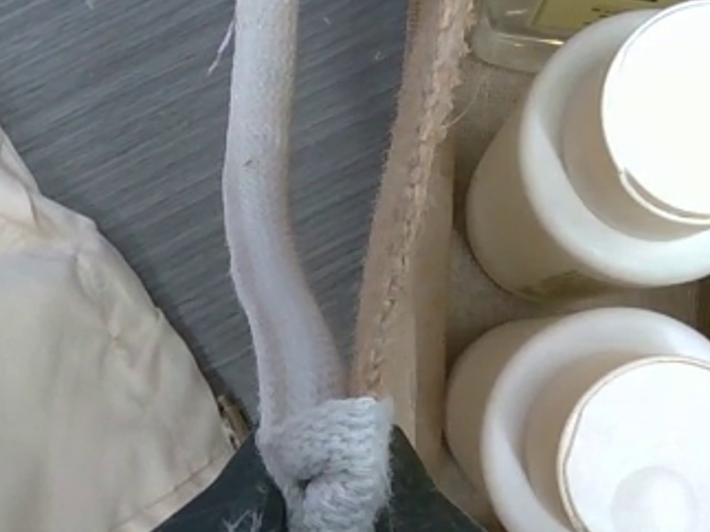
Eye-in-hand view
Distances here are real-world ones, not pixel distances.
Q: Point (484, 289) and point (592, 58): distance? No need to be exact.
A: Roughly 13 centimetres in a straight line.
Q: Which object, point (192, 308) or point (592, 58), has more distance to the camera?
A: Point (192, 308), I'd say.
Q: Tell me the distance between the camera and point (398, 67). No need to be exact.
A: About 34 centimetres from the camera.
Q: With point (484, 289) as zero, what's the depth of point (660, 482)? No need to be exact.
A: My estimate is -14 centimetres.
